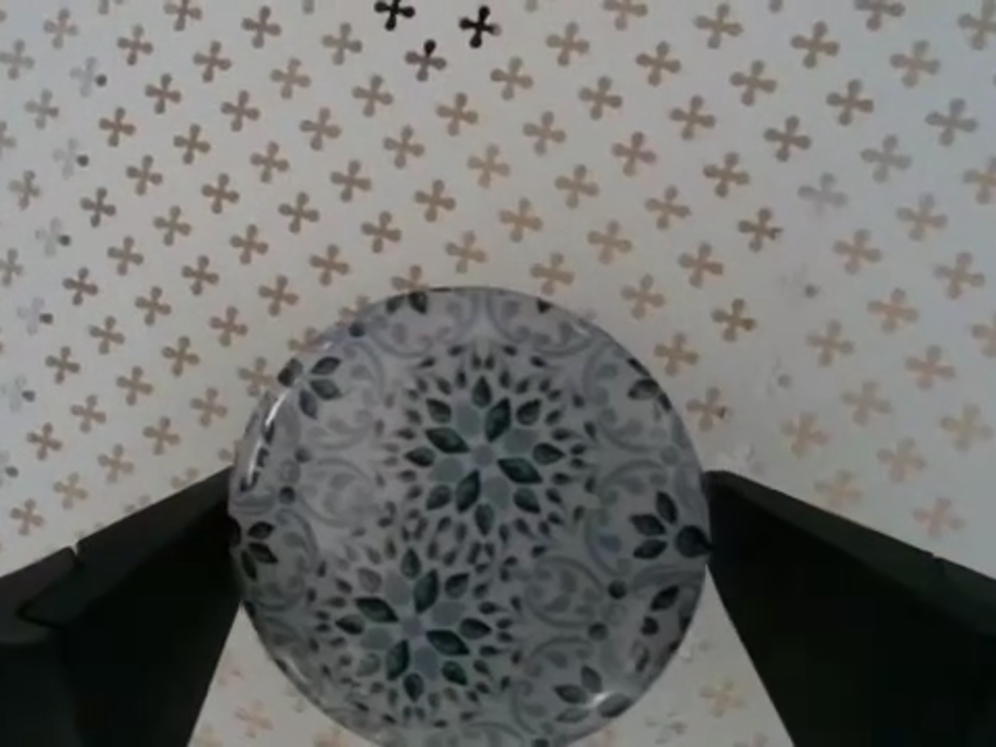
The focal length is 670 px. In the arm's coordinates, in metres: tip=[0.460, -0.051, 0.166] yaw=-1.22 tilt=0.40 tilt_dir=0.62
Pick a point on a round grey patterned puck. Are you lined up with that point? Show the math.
Round grey patterned puck: at (467, 517)
Where the gripper would land: (475, 497)
Error right in the image ≈ 0.000 m
Error up in the image ≈ 0.000 m
Image right, in the arm's axes = (cos(yaw), sin(yaw)) = (cos(-1.22), sin(-1.22)) = (0.344, -0.939)
Image up, in the arm's axes = (-sin(yaw), cos(yaw)) = (0.939, 0.344)
Move = error right * image right + error up * image up = 0.000 * (0.344, -0.939) + 0.000 * (0.939, 0.344) = (0.000, 0.000) m
Target = tip + move = (0.460, -0.051) + (0.000, 0.000) = (0.460, -0.051) m
Length of the move = sqrt(0.000^2 + 0.000^2) = 0.000 m
Lined up (within 0.02 m)? 0.000 < 0.02, so yes
